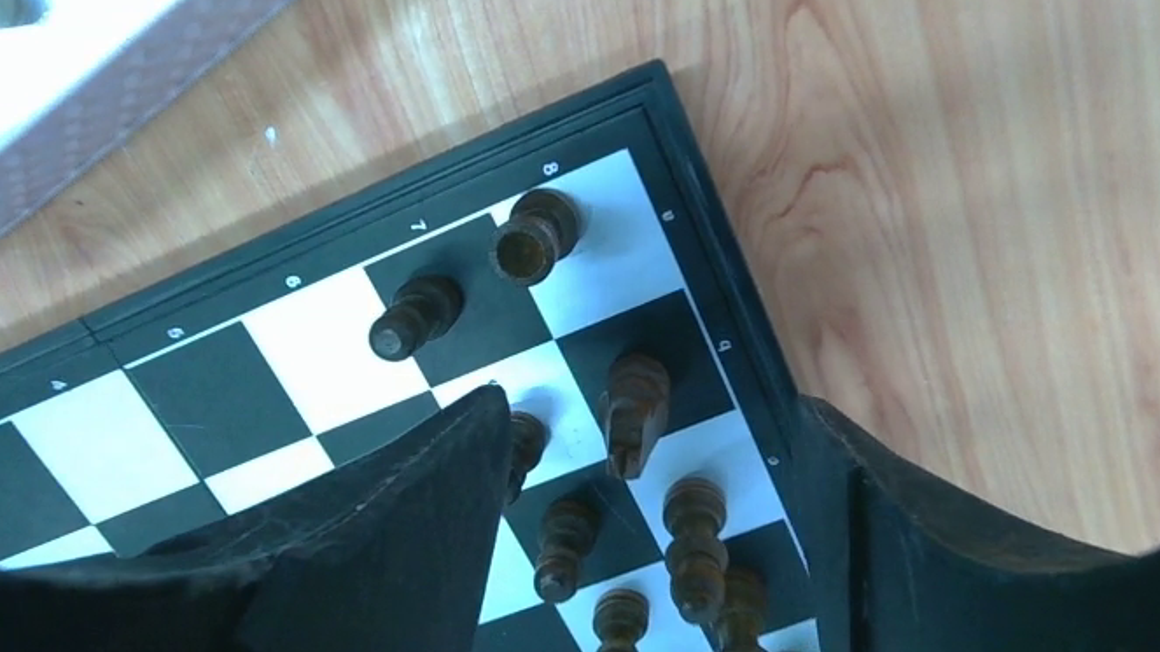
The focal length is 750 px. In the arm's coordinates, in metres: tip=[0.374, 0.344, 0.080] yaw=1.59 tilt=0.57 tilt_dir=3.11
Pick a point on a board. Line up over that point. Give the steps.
Board: pixel (158, 416)
Where the gripper would land: (650, 338)
Error right in the picture ~ -0.130 m
Error up in the picture ~ -0.021 m
Picture right, in the arm's axes = (cos(yaw), sin(yaw)) = (cos(1.59), sin(1.59)) = (-0.019, 1.000)
Picture up, in the arm's axes = (-sin(yaw), cos(yaw)) = (-1.000, -0.019)
Move = error right * picture right + error up * picture up = -0.130 * (-0.019, 1.000) + (-0.021) * (-1.000, -0.019) = (0.023, -0.130) m
Target = tip + move = (0.374, 0.344) + (0.023, -0.130) = (0.397, 0.214) m
Distance to move = sqrt(0.023**2 + (-0.130)**2) = 0.132 m
Lined up already (within 0.02 m)? 0.132 >= 0.02, so no
